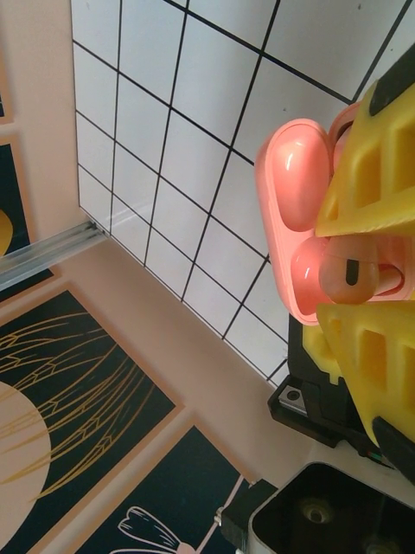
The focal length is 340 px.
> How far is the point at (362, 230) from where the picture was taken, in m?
around 0.067 m
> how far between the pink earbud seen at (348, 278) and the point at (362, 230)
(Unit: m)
around 0.022 m
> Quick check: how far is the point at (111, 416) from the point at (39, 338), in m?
around 0.191 m
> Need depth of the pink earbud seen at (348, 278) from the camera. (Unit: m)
around 0.086 m
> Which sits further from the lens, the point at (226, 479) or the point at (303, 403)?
the point at (226, 479)
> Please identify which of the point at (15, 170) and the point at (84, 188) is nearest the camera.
the point at (15, 170)
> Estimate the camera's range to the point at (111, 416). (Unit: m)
around 0.543 m
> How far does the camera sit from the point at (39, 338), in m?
around 0.594 m
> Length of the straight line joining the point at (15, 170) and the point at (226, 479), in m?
around 0.592 m
